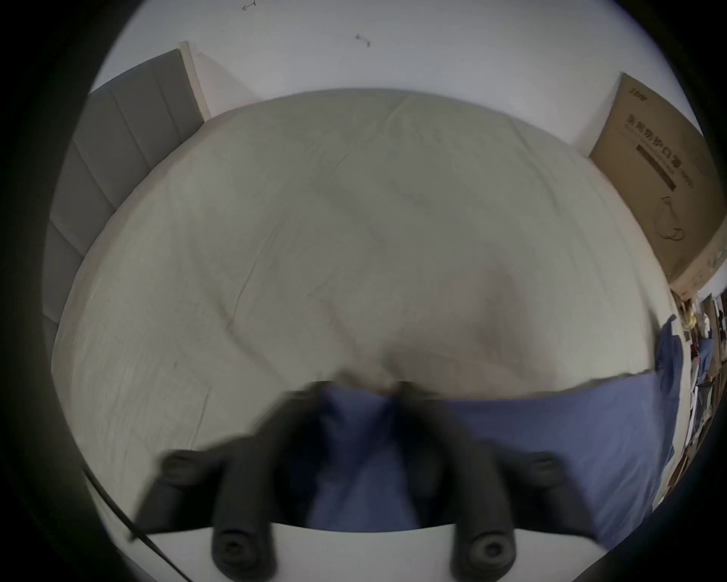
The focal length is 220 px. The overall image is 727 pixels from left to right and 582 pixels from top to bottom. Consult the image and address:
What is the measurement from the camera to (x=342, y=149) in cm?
22.2

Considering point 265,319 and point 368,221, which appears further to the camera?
point 368,221

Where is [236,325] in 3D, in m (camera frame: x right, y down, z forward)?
(-0.085, 0.023, 0.127)

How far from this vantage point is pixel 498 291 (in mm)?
135

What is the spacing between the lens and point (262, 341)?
4.82 inches

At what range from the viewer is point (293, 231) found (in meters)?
0.16

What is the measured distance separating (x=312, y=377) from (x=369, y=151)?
24.1cm

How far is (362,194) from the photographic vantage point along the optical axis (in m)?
0.18

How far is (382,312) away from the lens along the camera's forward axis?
130mm

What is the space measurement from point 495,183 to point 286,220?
0.741 ft

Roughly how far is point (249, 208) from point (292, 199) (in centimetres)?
4.5

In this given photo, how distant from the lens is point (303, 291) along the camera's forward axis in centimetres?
13.7

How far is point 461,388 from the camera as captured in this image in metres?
0.11

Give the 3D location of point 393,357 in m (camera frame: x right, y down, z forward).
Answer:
(0.017, 0.038, 0.118)

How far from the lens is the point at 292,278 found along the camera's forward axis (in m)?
0.14

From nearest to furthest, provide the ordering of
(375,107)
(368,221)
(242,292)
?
(242,292) → (368,221) → (375,107)

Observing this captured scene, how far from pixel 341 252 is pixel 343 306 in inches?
1.64

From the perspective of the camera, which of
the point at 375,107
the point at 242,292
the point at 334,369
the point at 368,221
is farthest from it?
the point at 375,107

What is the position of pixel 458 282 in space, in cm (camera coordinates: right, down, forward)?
(6.5, -0.6, 13.8)

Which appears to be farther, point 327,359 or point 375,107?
point 375,107

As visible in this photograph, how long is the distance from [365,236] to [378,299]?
53mm

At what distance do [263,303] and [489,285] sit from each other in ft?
0.52

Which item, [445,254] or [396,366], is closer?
[396,366]
